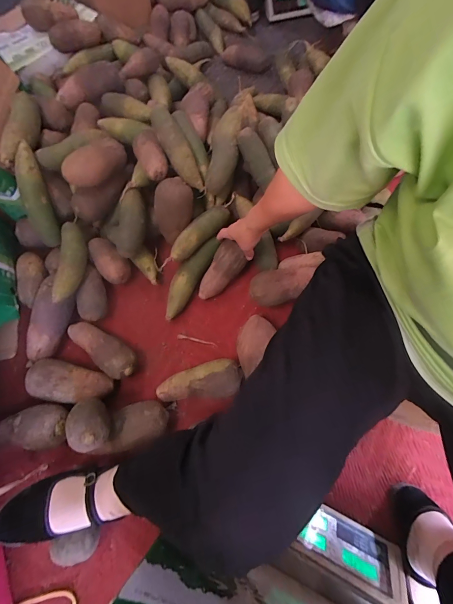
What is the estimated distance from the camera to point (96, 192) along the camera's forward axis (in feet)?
2.300

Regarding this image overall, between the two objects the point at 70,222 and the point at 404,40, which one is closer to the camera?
the point at 404,40

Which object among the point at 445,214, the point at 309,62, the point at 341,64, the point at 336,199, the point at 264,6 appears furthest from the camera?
the point at 264,6

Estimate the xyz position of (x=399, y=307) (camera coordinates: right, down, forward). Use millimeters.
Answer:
(169, 6, 289)

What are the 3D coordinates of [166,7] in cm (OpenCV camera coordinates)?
(-21.4, -104.6, 105.3)

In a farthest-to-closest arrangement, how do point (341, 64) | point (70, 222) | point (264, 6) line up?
1. point (264, 6)
2. point (70, 222)
3. point (341, 64)

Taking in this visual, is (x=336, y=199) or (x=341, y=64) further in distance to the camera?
(x=336, y=199)

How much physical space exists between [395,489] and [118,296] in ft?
2.288

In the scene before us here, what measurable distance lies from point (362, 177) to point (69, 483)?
1.986 ft

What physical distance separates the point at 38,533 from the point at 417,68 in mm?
696

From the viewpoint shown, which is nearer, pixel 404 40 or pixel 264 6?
pixel 404 40

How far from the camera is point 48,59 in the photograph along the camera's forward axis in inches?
35.70

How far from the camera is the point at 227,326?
2.294ft

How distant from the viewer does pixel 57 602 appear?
51.9 cm

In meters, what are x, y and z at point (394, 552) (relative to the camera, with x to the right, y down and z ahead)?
(0.286, 0.426, 0.503)

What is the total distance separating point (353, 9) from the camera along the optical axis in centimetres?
76.3

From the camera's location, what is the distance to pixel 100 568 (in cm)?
53.6

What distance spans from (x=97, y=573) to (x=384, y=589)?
19.02 inches

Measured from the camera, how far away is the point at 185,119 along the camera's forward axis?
2.377 ft

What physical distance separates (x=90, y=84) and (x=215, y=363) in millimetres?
803

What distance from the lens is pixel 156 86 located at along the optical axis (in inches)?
33.40

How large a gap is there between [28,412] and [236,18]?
144.4 cm

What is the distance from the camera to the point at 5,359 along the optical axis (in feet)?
2.292
